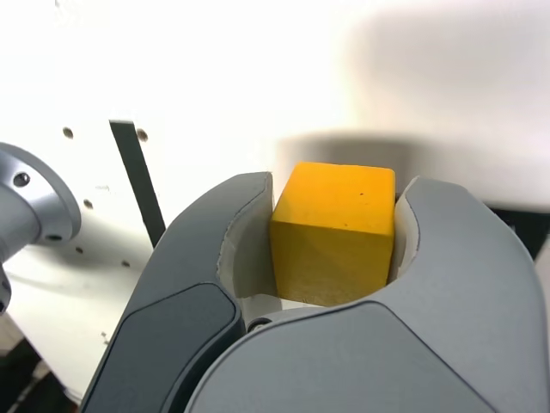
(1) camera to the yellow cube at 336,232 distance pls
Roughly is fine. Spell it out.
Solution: Four inches.
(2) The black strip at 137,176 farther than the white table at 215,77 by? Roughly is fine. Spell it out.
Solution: Two inches.
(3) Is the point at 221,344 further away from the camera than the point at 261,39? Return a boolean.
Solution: False
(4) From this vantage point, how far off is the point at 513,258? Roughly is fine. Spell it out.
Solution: Three inches.
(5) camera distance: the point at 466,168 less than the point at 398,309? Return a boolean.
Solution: False
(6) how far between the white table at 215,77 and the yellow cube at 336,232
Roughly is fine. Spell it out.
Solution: Five inches.
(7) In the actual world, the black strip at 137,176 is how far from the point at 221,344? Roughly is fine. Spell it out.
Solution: Nine inches.
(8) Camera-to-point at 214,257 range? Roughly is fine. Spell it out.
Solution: Three inches.
